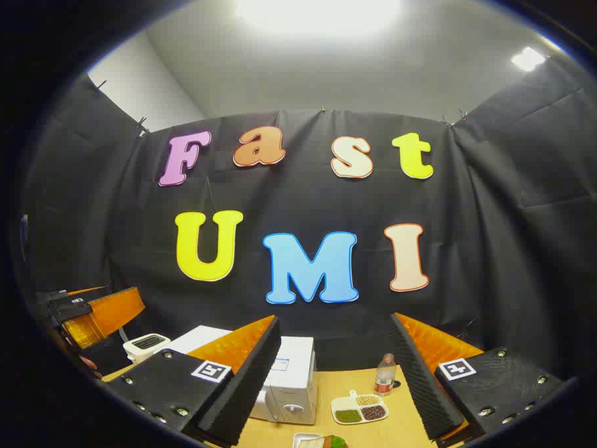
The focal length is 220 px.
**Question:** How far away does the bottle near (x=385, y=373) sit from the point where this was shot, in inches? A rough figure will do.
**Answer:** 16 inches

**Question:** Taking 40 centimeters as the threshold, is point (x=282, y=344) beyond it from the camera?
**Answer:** yes

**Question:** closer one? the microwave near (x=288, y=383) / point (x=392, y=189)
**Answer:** the microwave near (x=288, y=383)

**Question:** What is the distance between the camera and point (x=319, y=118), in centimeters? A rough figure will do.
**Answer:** 87 centimeters

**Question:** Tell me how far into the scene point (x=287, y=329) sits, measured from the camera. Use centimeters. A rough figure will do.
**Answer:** 70 centimeters

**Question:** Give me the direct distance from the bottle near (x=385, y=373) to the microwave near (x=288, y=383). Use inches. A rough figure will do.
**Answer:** 12 inches

